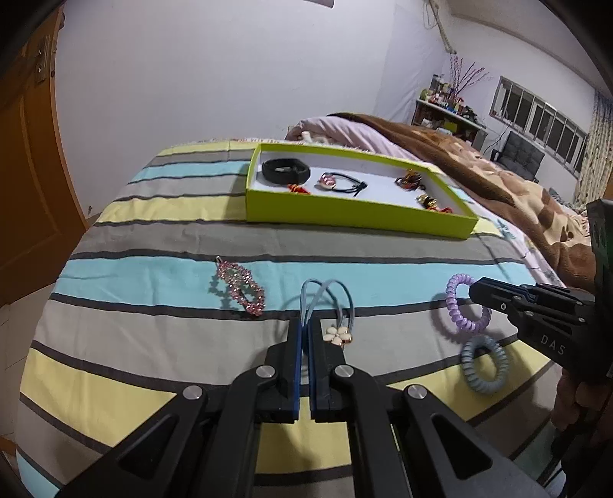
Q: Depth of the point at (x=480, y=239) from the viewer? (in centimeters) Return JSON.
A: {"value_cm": 25.9}
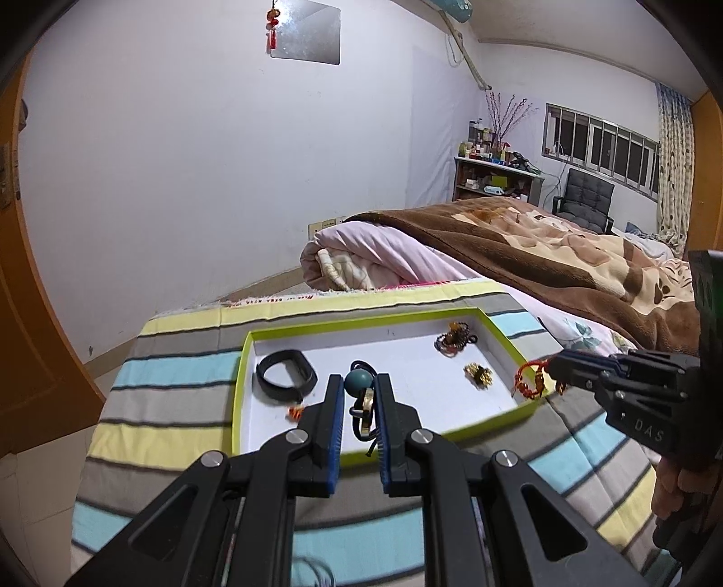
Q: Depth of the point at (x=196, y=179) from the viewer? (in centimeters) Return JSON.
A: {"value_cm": 88.5}
